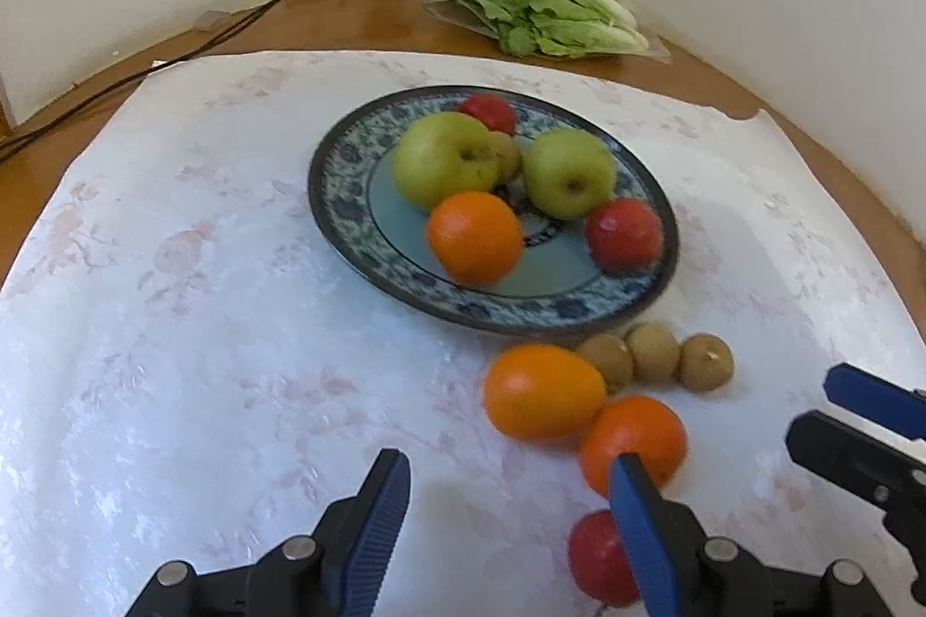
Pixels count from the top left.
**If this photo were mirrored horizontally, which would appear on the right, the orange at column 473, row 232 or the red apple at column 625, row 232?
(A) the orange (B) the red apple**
A

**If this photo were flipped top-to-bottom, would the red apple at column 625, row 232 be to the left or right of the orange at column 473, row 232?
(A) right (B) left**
A

